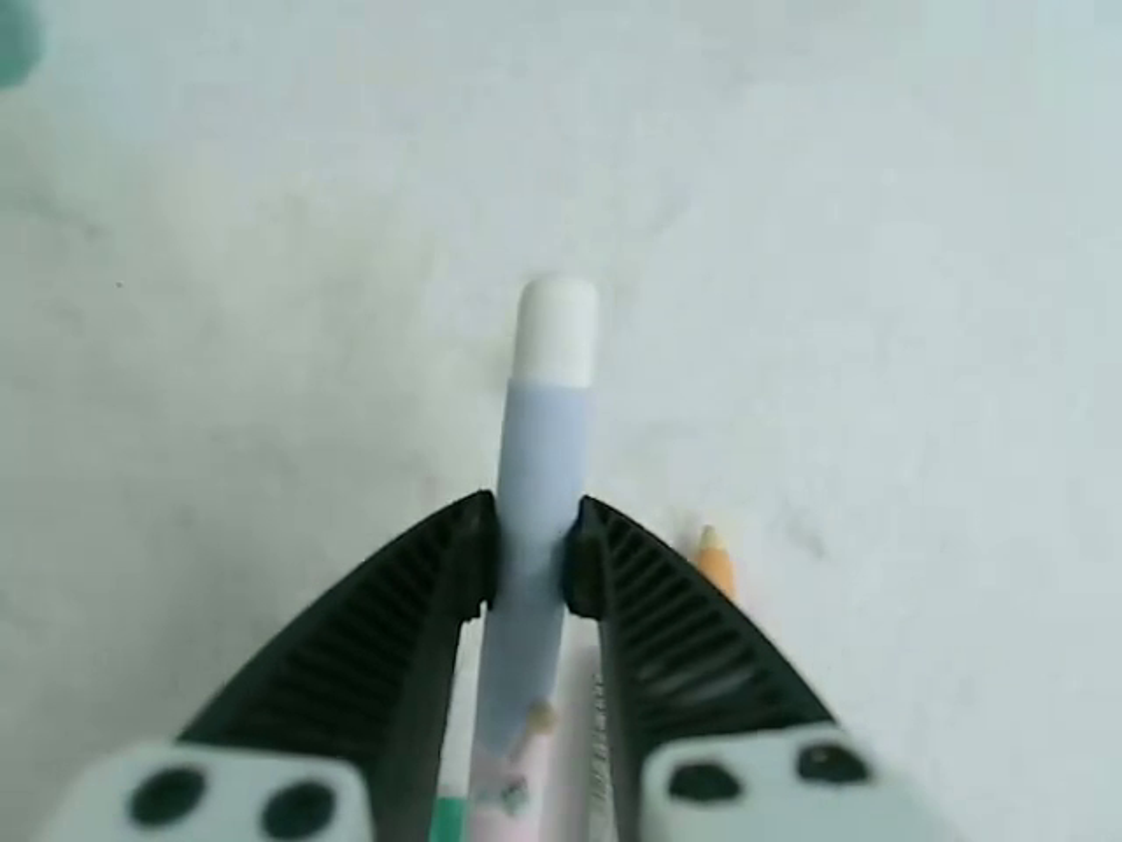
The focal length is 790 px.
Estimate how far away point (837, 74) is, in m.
0.280
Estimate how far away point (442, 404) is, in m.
0.205
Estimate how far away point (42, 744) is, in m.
0.159
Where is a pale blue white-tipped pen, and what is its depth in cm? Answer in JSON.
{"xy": [544, 455], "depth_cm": 13.0}
